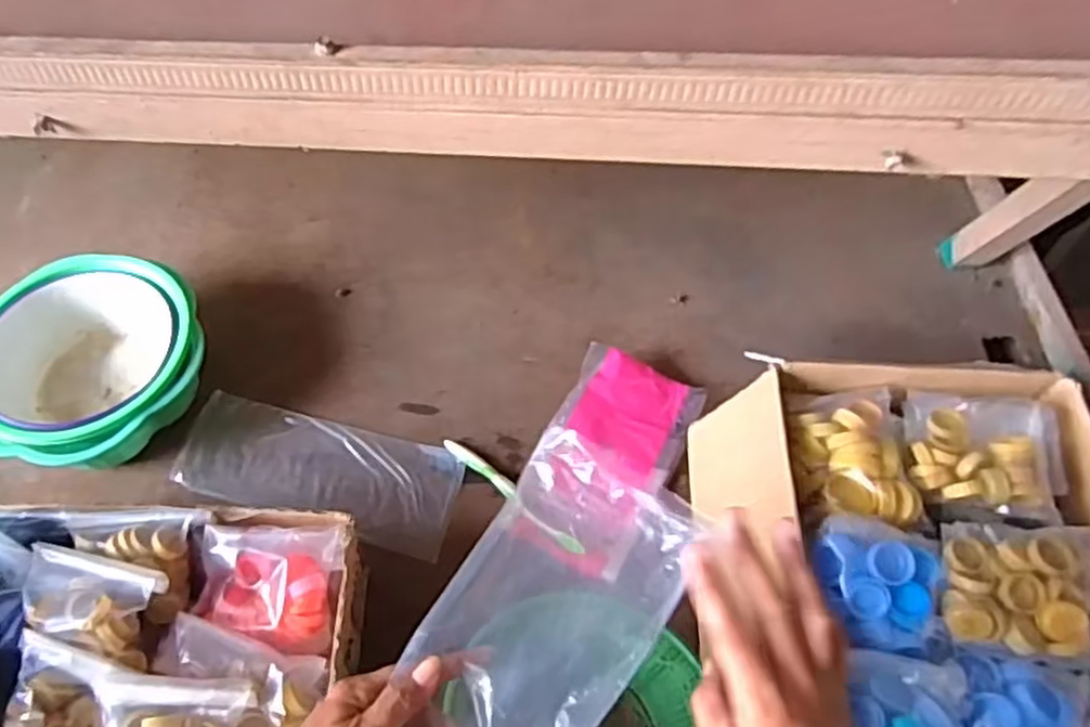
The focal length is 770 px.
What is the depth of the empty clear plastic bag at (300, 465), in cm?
81.6
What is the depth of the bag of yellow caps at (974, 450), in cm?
65.4
